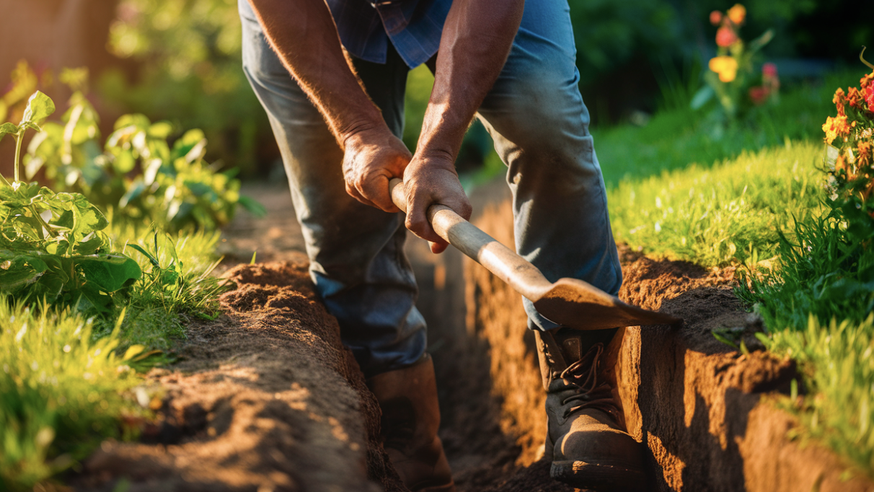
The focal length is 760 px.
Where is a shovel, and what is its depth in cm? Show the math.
Location: (531, 280)
Endpoints: (391, 199), (675, 322)
Span in pixels = √((675 - 391)² + (322 - 199)²) = 309 px
True span ≈ 43.4 cm
Distance = focal length × true span / span in pixels = 760 × 43.4 / 309 = 106.7 cm
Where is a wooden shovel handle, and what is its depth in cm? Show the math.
Location: (479, 247)
Endpoints: (389, 183), (544, 292)
Span in pixels = √((544 - 389)² + (292 - 183)²) = 189 px
True span ≈ 26.7 cm
Distance = focal length × true span / span in pixels = 760 × 26.7 / 189 = 107.4 cm
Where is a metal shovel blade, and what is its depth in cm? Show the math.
Location: (592, 309)
Endpoints: (534, 301), (679, 321)
Span in pixels = √((679 - 534)² + (321 - 301)²) = 146 px
True span ≈ 20.5 cm
Distance = focal length × true span / span in pixels = 760 × 20.5 / 146 = 106.7 cm
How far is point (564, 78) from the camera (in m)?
1.219
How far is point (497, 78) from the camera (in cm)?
122.4
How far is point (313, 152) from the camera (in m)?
1.415
